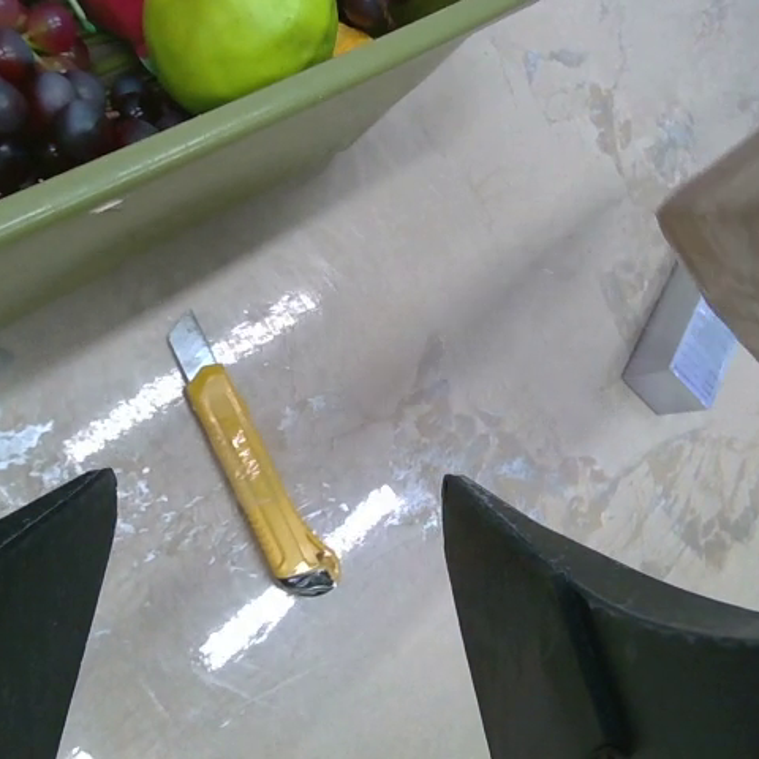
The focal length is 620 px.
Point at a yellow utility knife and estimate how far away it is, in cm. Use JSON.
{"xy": [302, 562], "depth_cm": 30.3}
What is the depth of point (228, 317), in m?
0.325
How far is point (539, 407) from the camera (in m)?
0.397
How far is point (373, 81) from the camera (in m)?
0.194
